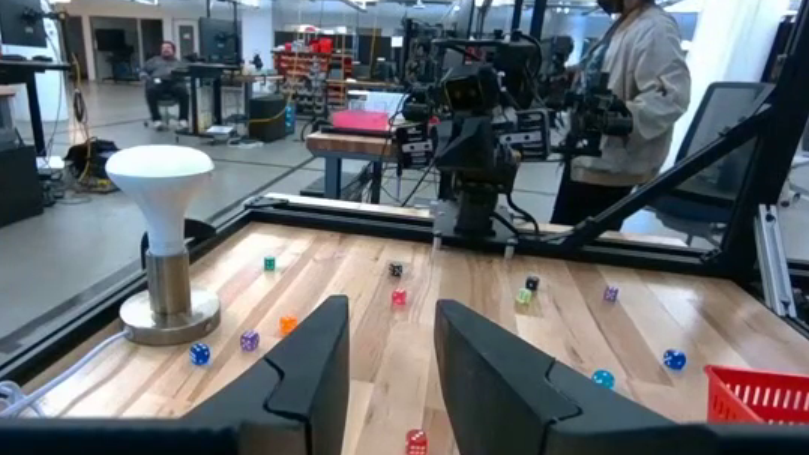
If the blue die located at (200,353) were nudged slightly rightward in the image, would it get farther sideways from the red die located at (416,442)? Answer: No
A vertical partition drawn in the image halfway between the blue die located at (200,353) and the red die located at (416,442) splits the picture in two. Which part holds the blue die located at (200,353): left or right? Answer: Left
